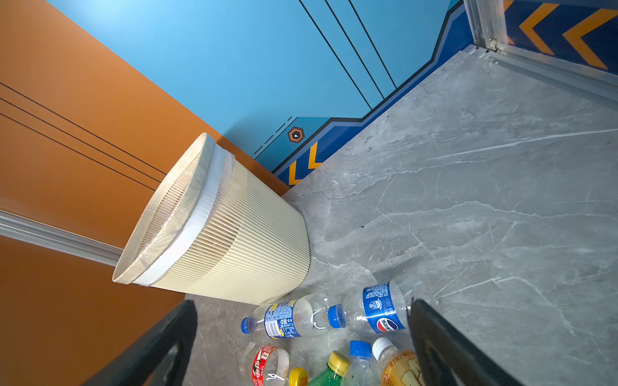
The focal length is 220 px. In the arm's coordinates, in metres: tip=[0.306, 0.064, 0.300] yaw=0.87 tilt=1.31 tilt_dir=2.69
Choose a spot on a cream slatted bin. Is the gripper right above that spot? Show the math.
Cream slatted bin: pixel (220, 240)
Where the gripper would land: (465, 364)
Gap right in the image ≈ -0.225 m
Gap up in the image ≈ 0.147 m
Image right, in the arm's axes = (cos(yaw), sin(yaw)) = (cos(0.87), sin(0.87)) = (0.645, 0.764)
Image up, in the arm's axes = (-sin(yaw), cos(yaw)) = (-0.764, 0.645)
Move = gap right × image right + gap up × image up = -0.225 × (0.645, 0.764) + 0.147 × (-0.764, 0.645) = (-0.257, -0.077) m
Goal = tip + move = (0.306, 0.064) + (-0.257, -0.077) = (0.049, -0.013) m
Distance to move = √((-0.257)² + (-0.077)²) = 0.268 m
Lined up (within 0.02 m)? 0.268 ≥ 0.02, so no
